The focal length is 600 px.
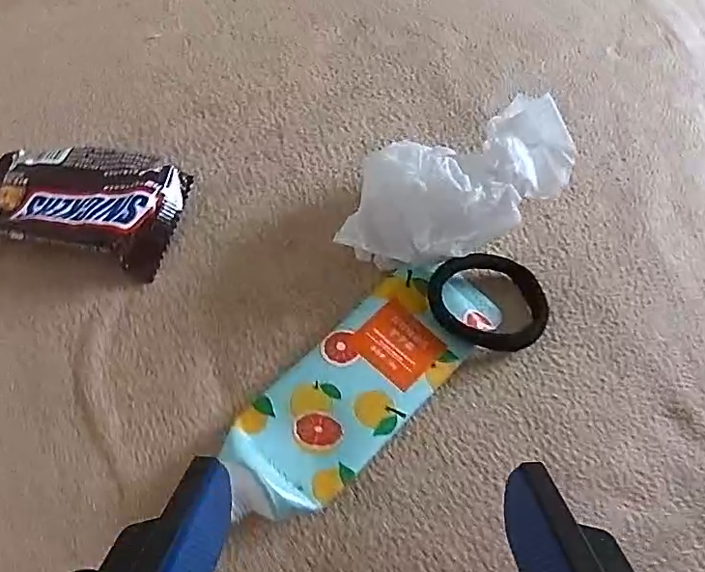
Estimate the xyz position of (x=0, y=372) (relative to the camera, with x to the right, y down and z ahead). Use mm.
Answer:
(-118, 27, 174)

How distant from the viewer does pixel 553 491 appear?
3.91 inches

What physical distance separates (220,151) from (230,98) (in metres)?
0.029

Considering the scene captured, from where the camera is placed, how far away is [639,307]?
201 millimetres

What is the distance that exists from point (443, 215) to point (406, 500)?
85 mm

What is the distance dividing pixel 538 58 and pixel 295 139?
0.425 feet

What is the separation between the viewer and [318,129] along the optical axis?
0.229 metres

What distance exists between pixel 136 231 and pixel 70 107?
9.0 centimetres

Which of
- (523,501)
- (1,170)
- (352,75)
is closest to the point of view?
(523,501)

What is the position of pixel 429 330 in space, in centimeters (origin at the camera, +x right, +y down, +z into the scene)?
(2.4, 1.4, 18.5)

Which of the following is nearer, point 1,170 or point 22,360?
point 22,360

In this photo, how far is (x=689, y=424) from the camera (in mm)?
181

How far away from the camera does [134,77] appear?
0.239 meters

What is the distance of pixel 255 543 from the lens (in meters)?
0.156

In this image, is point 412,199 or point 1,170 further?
point 1,170

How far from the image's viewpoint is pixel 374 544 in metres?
0.158

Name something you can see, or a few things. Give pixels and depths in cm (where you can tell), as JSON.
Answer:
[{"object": "crumpled white tissue", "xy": [458, 186], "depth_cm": 17.6}, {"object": "black ring", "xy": [486, 304]}, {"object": "tan blanket", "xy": [458, 50], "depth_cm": 26.0}, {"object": "citrus-print tube", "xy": [351, 388], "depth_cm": 17.1}]

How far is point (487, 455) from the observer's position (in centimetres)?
17.3
